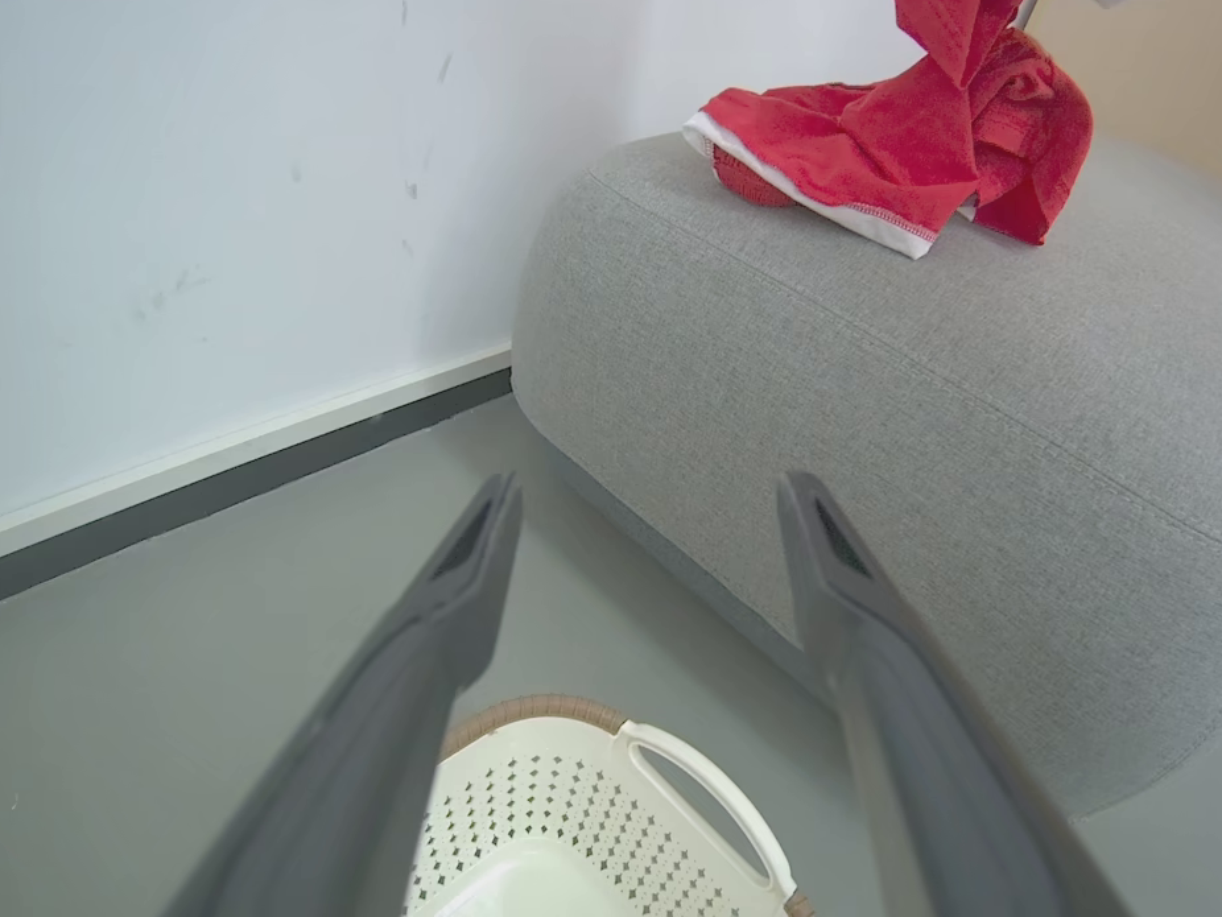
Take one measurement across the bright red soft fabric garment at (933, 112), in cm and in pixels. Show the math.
Actual size ~ 23.3 cm
Opposite edges: (701, 112), (1089, 112)
Size in the image = 1089 - 701 = 388 px
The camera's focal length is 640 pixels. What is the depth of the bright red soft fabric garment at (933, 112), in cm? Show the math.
Depth = focal length * actual size / size in the image = 640 * 23.3 / 388 = 38.4 cm
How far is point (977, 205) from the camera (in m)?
0.42
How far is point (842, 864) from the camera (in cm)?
45.1
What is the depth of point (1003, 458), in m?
0.33
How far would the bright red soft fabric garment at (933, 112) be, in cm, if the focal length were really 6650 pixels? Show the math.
Depth = focal length * actual size / size in the image = 6650 * 23.3 / 388 = 399.3 cm
